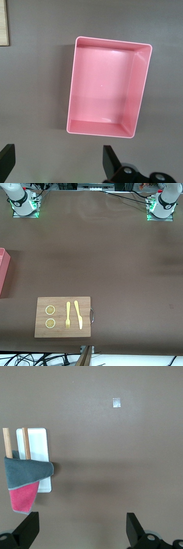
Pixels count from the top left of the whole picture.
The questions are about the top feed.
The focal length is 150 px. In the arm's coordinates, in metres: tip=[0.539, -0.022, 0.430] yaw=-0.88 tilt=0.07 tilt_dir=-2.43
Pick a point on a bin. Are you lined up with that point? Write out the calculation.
Bin: pixel (108, 127)
Where the gripper would land: (66, 88)
Gap right in the image ~ 0.160 m
Gap up in the image ~ -0.150 m
Image right, in the arm's axes = (cos(yaw), sin(yaw)) = (cos(-0.88), sin(-0.88)) = (0.637, -0.771)
Image up, in the arm's axes = (-sin(yaw), cos(yaw)) = (0.771, 0.637)
Move = gap right * image right + gap up * image up = 0.160 * (0.637, -0.771) + (-0.150) * (0.771, 0.637) = (-0.014, -0.219) m
New position = tip + move = (0.539, -0.022) + (-0.014, -0.219) = (0.525, -0.241) m
Distance to move = sqrt((-0.014)**2 + (-0.219)**2) = 0.219 m
Lined up (within 0.02 m)? 0.219 >= 0.02, so no
